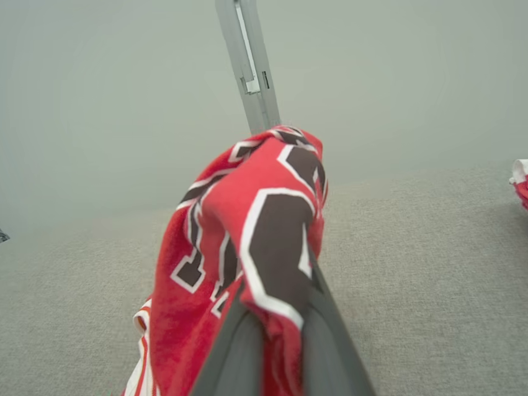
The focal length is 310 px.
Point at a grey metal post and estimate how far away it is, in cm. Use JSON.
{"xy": [239, 19], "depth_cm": 55.0}
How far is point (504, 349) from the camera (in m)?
0.184
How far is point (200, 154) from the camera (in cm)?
71.4
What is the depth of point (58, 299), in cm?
34.0
